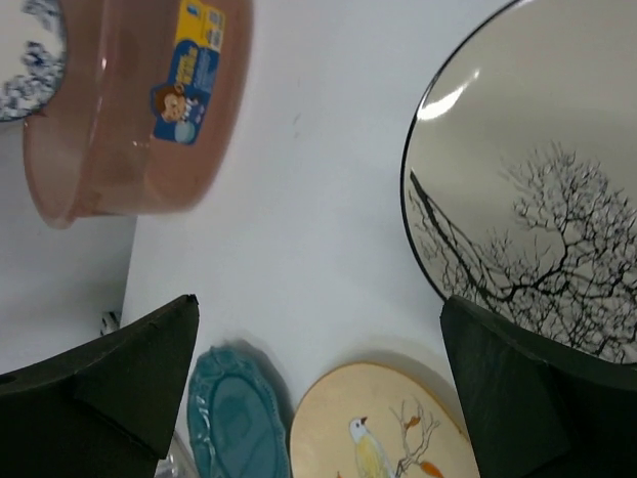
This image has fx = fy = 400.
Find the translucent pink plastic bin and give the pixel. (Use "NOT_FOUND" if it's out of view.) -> [125, 117]
